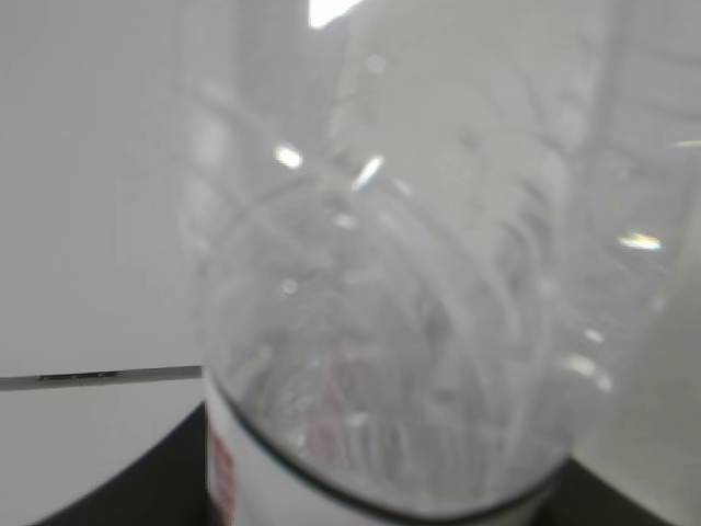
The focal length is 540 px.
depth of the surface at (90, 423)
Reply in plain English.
From the lens, the surface at (90, 423) is about 30.4 centimetres away.
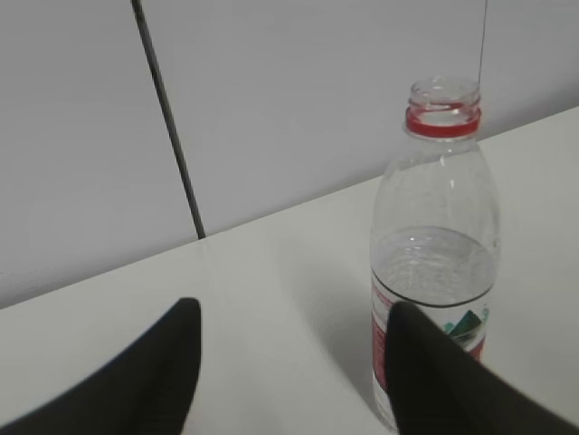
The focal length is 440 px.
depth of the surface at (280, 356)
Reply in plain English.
From the lens, the surface at (280, 356) is about 34.5 centimetres away.
